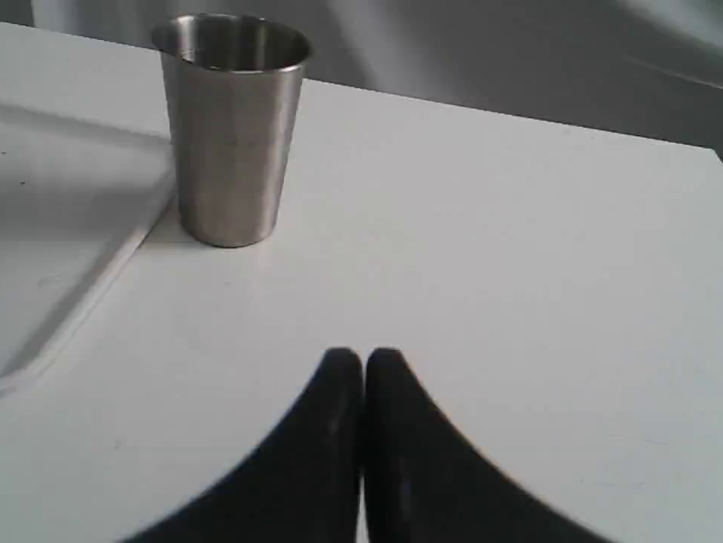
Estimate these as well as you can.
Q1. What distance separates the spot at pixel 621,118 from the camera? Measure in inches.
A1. 47 in

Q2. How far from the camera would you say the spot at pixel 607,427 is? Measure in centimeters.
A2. 36 cm

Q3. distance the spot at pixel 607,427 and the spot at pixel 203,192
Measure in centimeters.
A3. 25 cm

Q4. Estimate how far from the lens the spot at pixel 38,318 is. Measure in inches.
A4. 14 in

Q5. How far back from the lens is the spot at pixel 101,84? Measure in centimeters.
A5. 58 cm

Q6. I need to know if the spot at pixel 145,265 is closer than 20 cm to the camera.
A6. no

